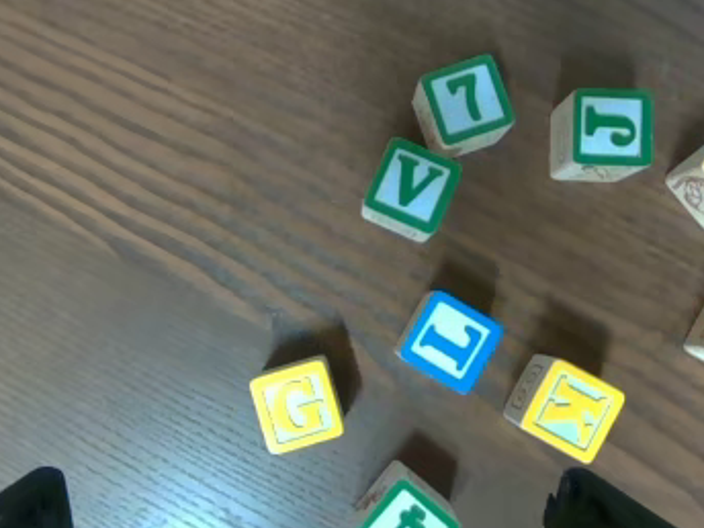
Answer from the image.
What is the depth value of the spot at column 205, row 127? about 29.2 cm
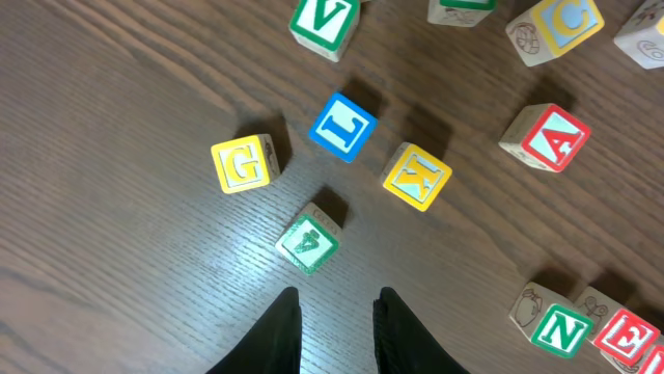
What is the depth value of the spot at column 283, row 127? about 22.5 cm
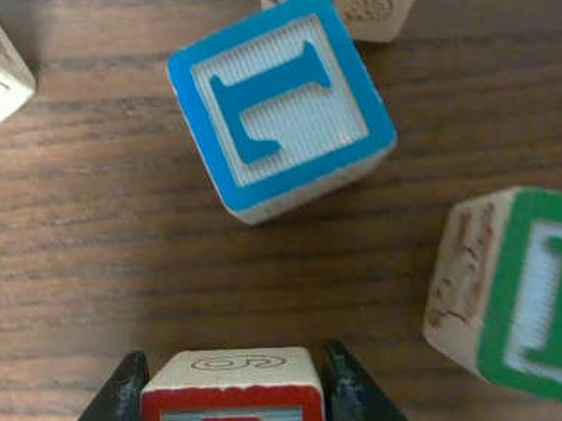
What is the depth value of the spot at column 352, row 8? about 9.6 cm
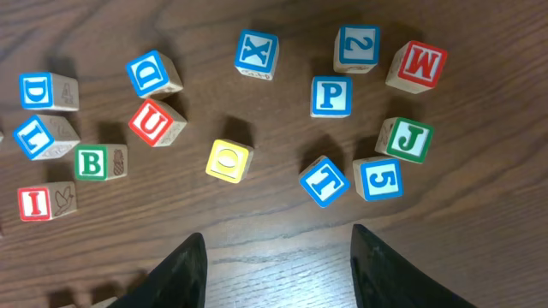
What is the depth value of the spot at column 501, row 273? about 24.2 cm
